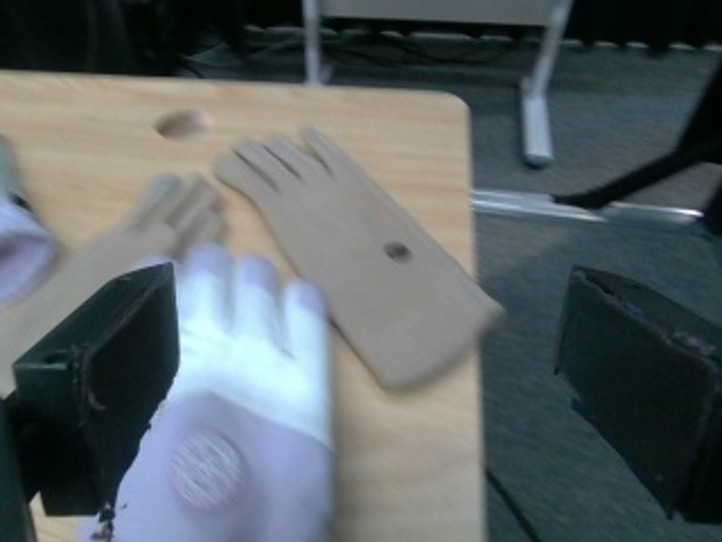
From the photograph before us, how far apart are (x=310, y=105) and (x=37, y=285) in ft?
0.91

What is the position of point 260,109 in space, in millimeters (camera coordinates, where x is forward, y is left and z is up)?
(446, 93, 149)

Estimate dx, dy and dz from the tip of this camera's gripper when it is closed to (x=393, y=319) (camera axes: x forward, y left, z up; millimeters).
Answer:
(156, -19, -18)

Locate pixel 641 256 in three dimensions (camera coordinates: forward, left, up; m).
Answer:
(1.180, -0.640, 0.033)

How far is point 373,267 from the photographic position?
0.29 meters

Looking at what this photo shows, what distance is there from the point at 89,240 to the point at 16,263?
0.159ft

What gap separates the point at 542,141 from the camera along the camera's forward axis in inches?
55.83

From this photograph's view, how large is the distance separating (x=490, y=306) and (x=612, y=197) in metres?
1.10

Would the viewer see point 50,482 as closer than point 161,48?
Yes

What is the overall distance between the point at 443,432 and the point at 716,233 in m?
1.27

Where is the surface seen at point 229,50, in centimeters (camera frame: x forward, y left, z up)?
(197.5, 54.6, 90.8)

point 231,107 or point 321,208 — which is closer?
point 321,208

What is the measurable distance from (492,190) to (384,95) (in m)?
0.91

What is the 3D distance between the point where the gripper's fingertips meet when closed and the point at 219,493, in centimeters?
11.2

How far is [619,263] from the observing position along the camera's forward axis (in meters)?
1.16

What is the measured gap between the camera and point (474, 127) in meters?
1.53

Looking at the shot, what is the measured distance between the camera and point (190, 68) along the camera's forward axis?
6.094 feet

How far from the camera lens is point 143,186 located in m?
0.36

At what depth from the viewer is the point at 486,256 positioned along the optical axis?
1167mm

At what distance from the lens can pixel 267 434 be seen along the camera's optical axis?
198 mm

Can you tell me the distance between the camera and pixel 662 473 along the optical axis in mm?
75

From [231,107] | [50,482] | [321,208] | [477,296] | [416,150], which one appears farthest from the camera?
[231,107]

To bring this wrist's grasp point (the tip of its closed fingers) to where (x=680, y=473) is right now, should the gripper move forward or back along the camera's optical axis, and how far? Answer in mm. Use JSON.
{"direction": "back", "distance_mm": 41}

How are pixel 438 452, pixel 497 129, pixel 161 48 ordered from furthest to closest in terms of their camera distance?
1. pixel 161 48
2. pixel 497 129
3. pixel 438 452

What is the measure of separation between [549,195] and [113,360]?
1.34 m

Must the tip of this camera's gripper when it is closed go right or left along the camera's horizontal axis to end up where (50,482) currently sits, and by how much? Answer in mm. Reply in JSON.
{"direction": "left", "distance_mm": 41}

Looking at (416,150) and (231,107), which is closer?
(416,150)
